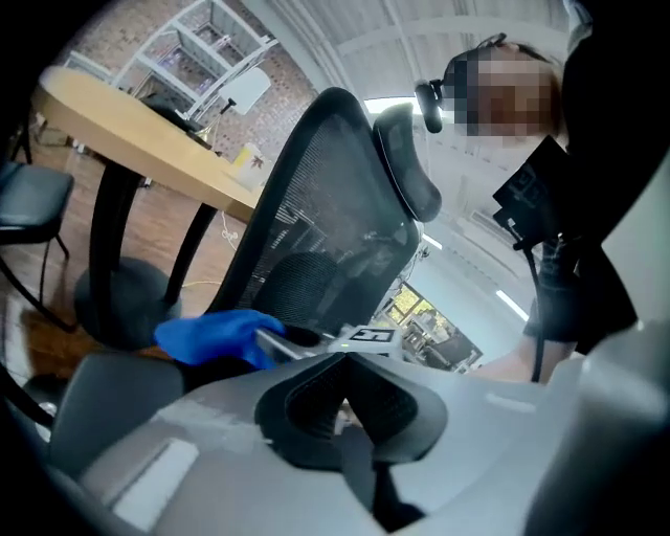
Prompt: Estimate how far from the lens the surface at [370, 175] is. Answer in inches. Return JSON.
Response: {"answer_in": 12.0}

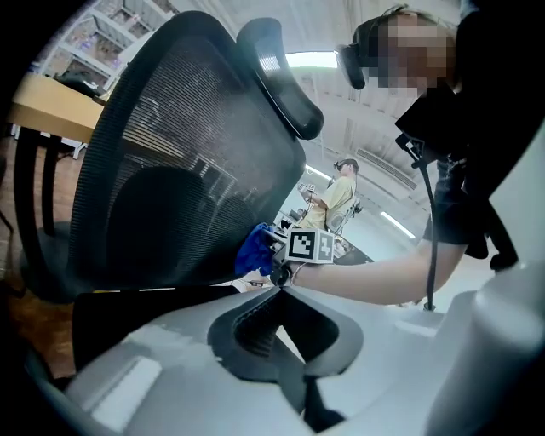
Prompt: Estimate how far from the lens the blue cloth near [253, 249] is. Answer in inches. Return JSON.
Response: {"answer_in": 14.2}

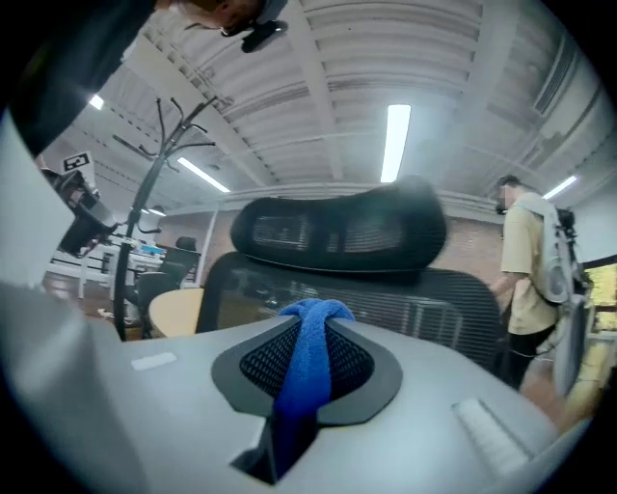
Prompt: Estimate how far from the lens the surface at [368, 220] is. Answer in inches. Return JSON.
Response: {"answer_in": 7.8}

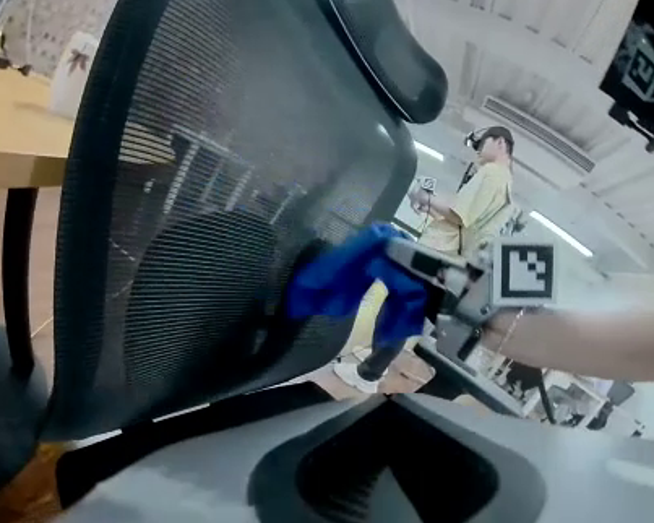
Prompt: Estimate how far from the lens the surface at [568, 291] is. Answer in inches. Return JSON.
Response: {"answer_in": 121.8}

